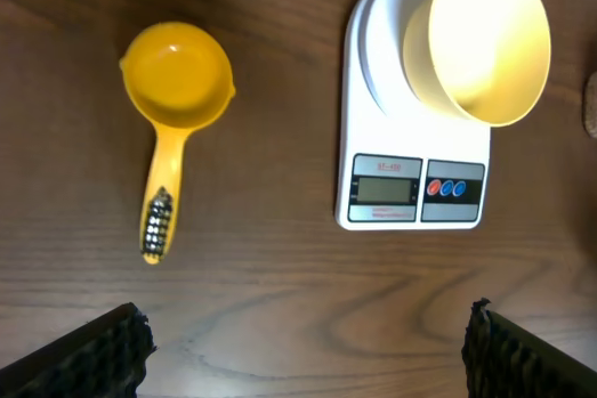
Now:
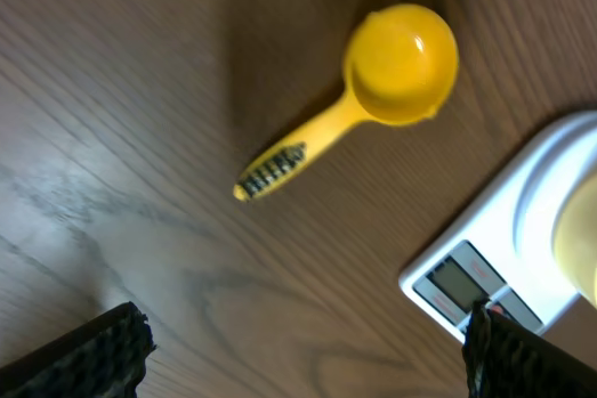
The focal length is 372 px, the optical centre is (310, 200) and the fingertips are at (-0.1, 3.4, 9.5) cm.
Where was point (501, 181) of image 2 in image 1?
[346, 87]
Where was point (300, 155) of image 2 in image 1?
[167, 196]
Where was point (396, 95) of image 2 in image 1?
[204, 97]
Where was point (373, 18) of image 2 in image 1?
[126, 64]
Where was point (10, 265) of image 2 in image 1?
out of view
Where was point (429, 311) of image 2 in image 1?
[382, 227]
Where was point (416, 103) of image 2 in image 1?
[220, 91]
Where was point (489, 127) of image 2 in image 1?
[303, 59]
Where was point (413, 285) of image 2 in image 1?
[349, 218]
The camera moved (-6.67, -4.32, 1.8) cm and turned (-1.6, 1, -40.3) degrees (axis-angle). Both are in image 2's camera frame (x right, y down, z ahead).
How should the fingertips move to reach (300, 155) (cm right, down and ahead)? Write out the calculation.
In image 1: (167, 196)
Lens distortion: small
With the camera's turn undone = (167, 196) rotated by (1.6, -1, 40.3) degrees = (200, 92)
Shift in x = 200 − 300 = -100 px
Pixels from centre = 200 − 310 = -110 px
Depth = (focal length × move right − pixels from centre × move ahead) ÷ shift = (372 × (-6.67) − (-110) × 1.8) ÷ (-100) = (-2481.24 − (-198)) ÷ (-100) = -2283.24 ÷ (-100) = 22.8 cm
Right of the camera = (x − centre x) × depth ÷ focal length = (300 − 310) × 22.8 ÷ 372 = -0.6 cm
Down from the camera = (y − centre y) × depth ÷ focal length = (155 − 200) × 22.8 ÷ 372 = -2.8 cm
From the fingertips = (right, down, depth) − fingertips = (-0.6, -2.8, 22.8) − (-0.1, 3.4, 9.5) = (-0.5, -6.2, 13.3) cm
Would closing now pinch that exact spot? no
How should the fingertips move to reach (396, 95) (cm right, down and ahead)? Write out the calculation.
In image 1: (204, 97)
Lens distortion: small
With the camera's turn undone = (204, 97) rotated by (1.6, -1, 40.3) degrees = (293, 39)
Shift in x = 293 − 396 = -103 px
Pixels from centre = 293 − 310 = -17 px
Depth = (focal length × move right − pixels from centre × move ahead) ÷ shift = (372 × (-6.67) − (-17) × 1.8) ÷ (-103) = (-2481.24 − (-30.6)) ÷ (-103) = -2450.64 ÷ (-103) = 23.8 cm
Right of the camera = (x − centre x) × depth ÷ focal length = (396 − 310) × 23.8 ÷ 372 = 5.5 cm
Down from the camera = (y − centre y) × depth ÷ focal length = (95 − 200) × 23.8 ÷ 372 = -6.7 cm
From the fingertips = (right, down, depth) − fingertips = (5.5, -6.7, 23.8) − (-0.1, 3.4, 9.5) = (5.6, -10.1, 14.3) cm
Would closing now pinch that exact spot? no
